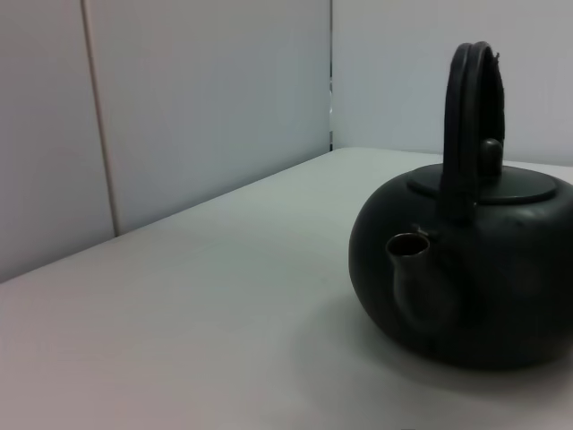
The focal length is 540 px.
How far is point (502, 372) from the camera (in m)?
0.274
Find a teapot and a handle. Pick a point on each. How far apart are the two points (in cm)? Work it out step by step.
Teapot: at (474, 288), depth ≈ 24.1 cm
Handle: at (466, 134), depth ≈ 24.1 cm
Difference in the image plane ≈ 6.7 cm
Depth difference = 24.1 - 24.1 = 0.0 cm
Total distance = √(difference in the image plane² + depth difference²) = √(6.7² + 0.0²) = 6.7 cm
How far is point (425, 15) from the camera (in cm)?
70.0
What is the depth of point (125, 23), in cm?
45.8
